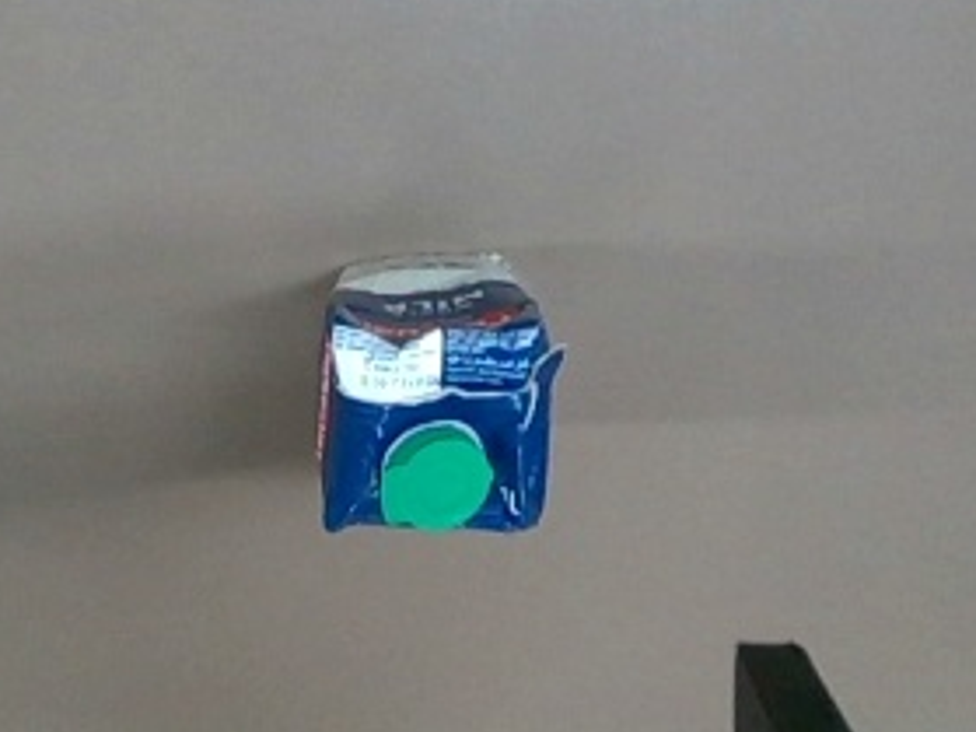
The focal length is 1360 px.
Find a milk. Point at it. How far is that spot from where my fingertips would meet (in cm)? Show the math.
Where the fingertips would meet: at (335, 670), depth ≈ 16.4 cm
Milk: at (439, 439), depth ≈ 40.4 cm
Ahead = object depth - fingertip depth = 40.4 - 16.4 = 24.0 cm
Right of the fingertips ≈ 1.5 cm
Down from the fingertips ≈ 1.8 cm
Straight-line distance = sqrt(ahead^2 + right^2 + down^2) = sqrt(24.0^2 + 1.5^2 + 1.8^2) = 24.1 cm
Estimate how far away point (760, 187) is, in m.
0.603
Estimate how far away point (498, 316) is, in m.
0.426
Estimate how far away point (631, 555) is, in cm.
62.2
